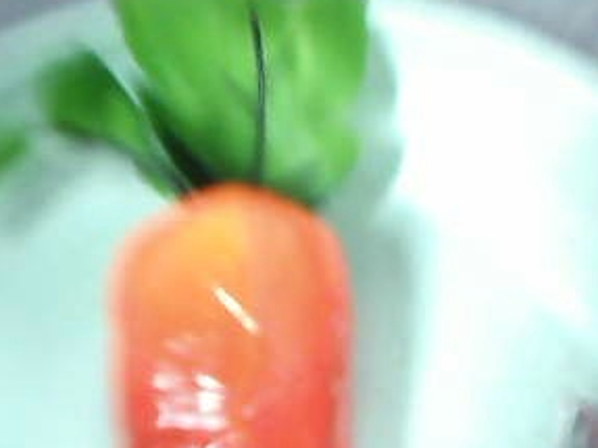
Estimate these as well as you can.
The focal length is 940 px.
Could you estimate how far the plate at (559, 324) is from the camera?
approximately 172 mm
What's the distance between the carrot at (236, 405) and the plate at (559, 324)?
approximately 67 mm
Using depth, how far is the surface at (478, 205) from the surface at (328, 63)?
approximately 42 mm
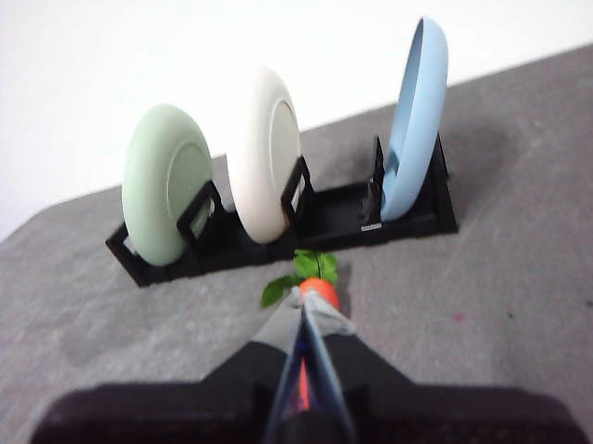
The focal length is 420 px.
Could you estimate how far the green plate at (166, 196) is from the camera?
approximately 466 mm
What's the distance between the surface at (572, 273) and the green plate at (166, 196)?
approximately 391 mm
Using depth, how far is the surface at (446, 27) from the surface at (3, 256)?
approximately 931 mm
